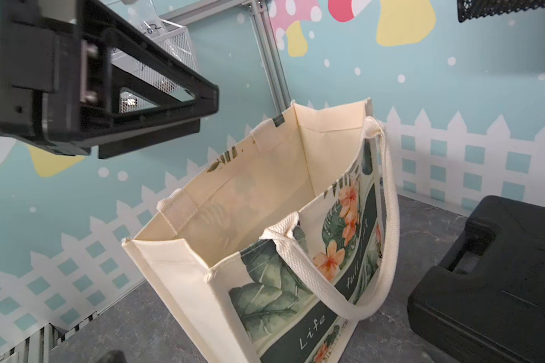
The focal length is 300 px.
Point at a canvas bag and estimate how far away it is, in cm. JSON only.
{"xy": [257, 251], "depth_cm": 22.6}
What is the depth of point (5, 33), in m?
0.13
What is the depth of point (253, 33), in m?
0.73
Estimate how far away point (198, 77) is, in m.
0.18
